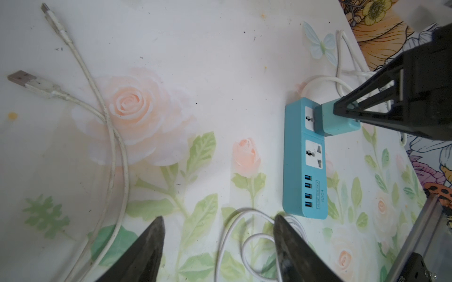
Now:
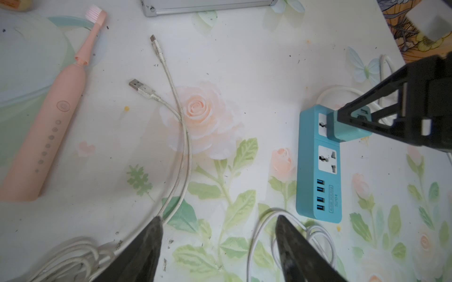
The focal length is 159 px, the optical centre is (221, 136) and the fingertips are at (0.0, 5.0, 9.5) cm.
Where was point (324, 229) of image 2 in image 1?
[295, 219]
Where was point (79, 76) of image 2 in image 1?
out of view
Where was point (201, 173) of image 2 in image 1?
[144, 187]
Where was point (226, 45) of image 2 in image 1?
[164, 20]
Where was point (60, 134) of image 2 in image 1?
out of view
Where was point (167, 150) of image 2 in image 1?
[89, 165]
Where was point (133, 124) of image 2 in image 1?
[26, 138]
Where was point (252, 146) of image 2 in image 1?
[209, 143]
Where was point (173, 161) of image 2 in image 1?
[100, 179]
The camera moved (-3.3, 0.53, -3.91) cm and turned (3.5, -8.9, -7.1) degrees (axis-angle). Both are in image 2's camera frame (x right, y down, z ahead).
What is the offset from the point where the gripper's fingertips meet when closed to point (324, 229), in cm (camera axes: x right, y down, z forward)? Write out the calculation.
Match in image 1: (295, 219)
Lens distortion: small
Corrected for the turn = (295, 219) rotated by (-3.5, 8.9, 7.1) degrees = (318, 251)
Parallax in y = 251 - 229 = 22 px
Pixels from centre = 251 - 136 = 115 px
Depth = (focal length · move down - pixels from centre · move ahead) / parallax = (159 · 0.53 - 115 · (-3.91)) / 22 = (84.27 - (-449.65)) / 22 = 533.92 / 22 = 24.3 cm
Right of the camera ≈ 15.9 cm
Down from the camera ≈ 13.4 cm
Offset = (right, down, depth) - fingertips = (15.9, 13.4, 24.3) - (0.0, 5.0, 9.5) = (15.9, 8.4, 14.8) cm
Between the fingers? no
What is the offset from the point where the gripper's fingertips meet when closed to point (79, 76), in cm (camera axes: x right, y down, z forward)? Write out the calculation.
Match in image 1: out of view, so can't triangulate
Estimated depth ≈ 18.1 cm
Right of the camera ≈ -16.2 cm
Down from the camera ≈ -6.4 cm
Offset = (right, down, depth) - fingertips = (-16.2, -6.4, 18.1) - (0.0, 5.0, 9.5) = (-16.2, -11.4, 8.6) cm
Between the fingers? no
